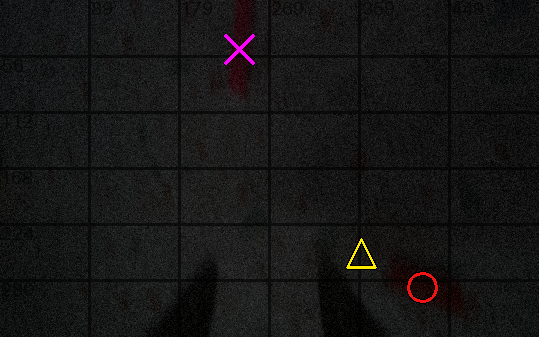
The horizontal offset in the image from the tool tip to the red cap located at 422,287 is 9.6 cm to the right.
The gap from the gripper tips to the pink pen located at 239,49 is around 15.8 cm.
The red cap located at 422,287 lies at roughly 11.5 cm from the camera.
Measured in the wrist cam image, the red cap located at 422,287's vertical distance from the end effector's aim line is 2.8 cm down.
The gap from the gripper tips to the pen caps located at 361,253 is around 7.6 cm.
